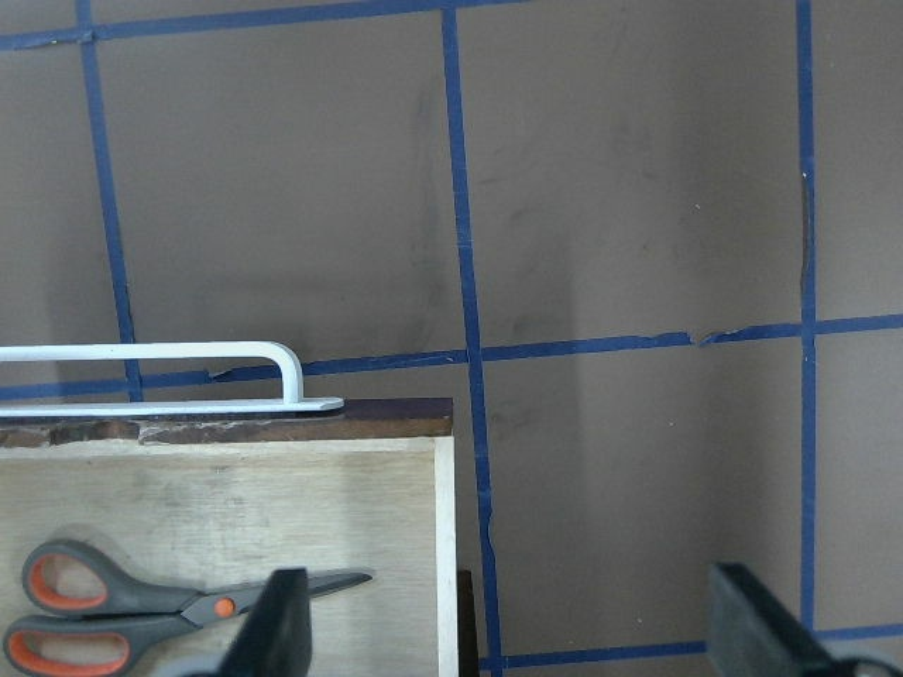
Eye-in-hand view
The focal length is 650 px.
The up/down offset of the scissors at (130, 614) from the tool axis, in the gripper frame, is 0.111 m down.
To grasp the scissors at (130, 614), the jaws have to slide left.
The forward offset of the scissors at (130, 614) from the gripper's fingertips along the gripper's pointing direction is 0.189 m.
